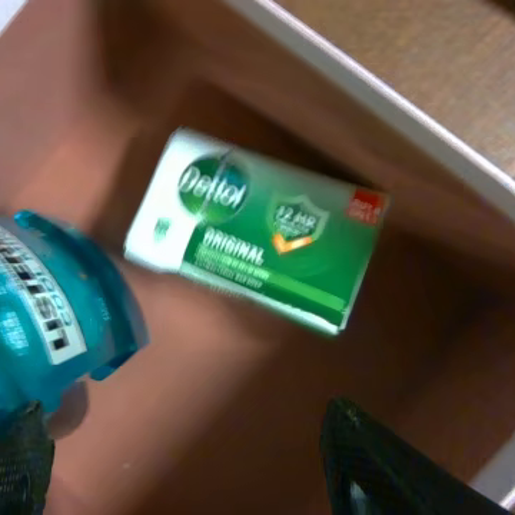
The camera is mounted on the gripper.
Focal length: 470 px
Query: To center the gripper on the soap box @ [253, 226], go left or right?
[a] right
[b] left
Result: [a] right
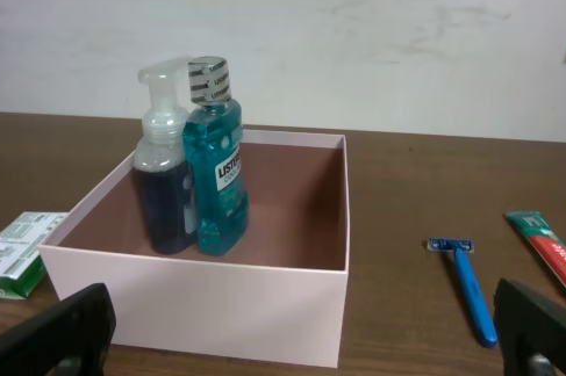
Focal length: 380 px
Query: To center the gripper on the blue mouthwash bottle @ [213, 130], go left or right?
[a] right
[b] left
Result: [b] left
